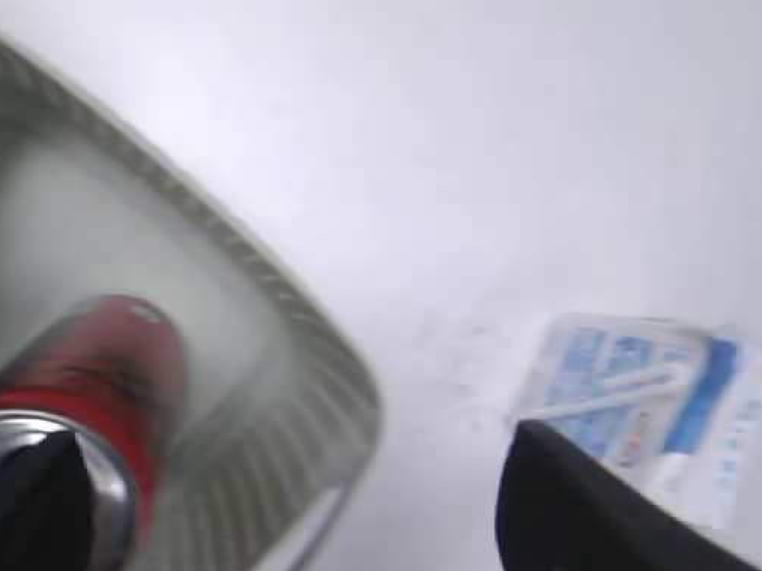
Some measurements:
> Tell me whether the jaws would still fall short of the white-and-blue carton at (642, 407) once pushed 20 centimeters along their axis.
no
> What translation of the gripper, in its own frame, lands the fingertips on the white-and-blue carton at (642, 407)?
right by 11.7 centimeters, down by 5.3 centimeters and forward by 11.3 centimeters
